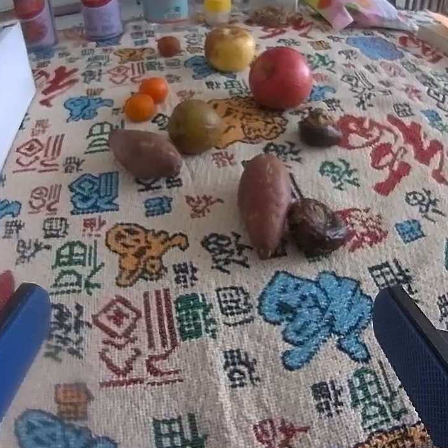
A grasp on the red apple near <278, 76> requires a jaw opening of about 65 mm.
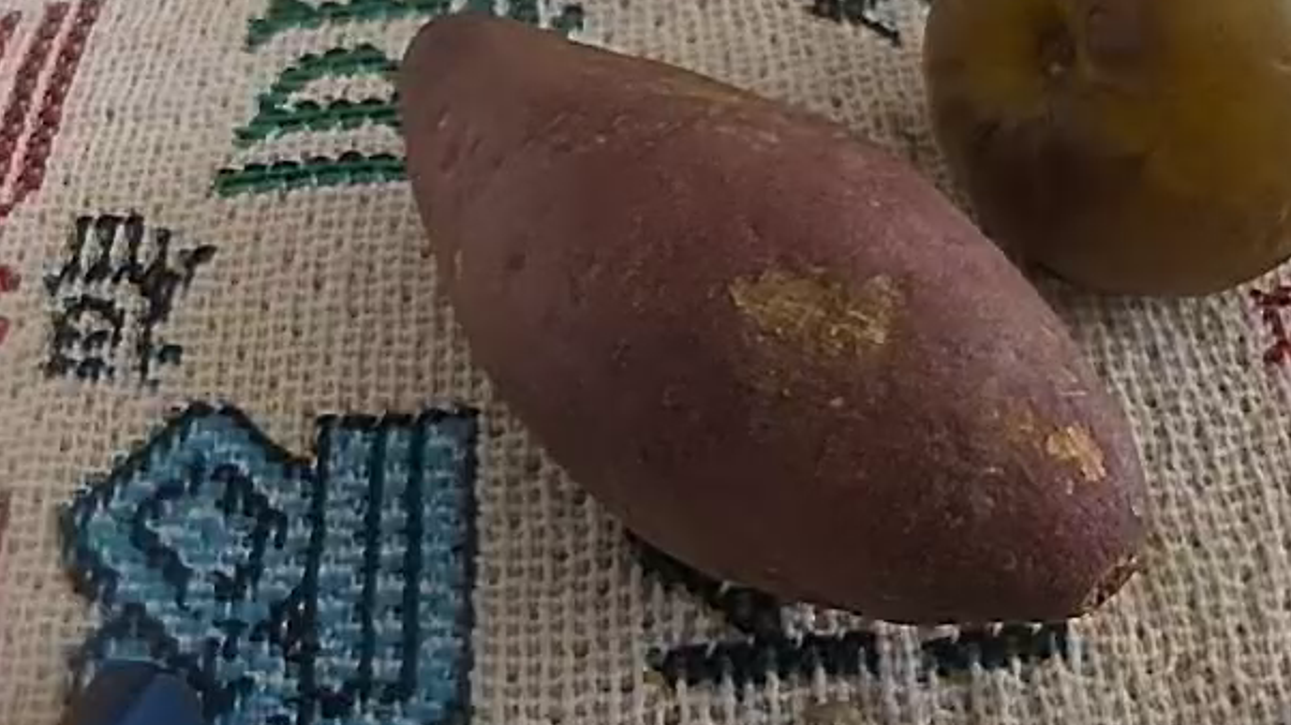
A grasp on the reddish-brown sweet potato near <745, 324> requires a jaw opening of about 37 mm.
